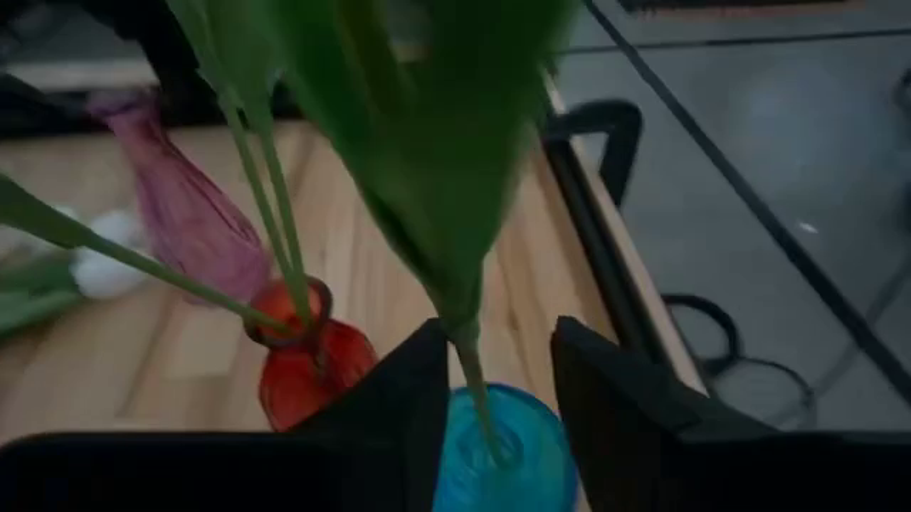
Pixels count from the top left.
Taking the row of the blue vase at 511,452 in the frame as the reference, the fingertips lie above it.
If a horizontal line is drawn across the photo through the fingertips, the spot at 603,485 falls below it.
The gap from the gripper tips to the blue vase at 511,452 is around 3.1in.
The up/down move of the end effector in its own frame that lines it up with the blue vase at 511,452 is 2.8in down.
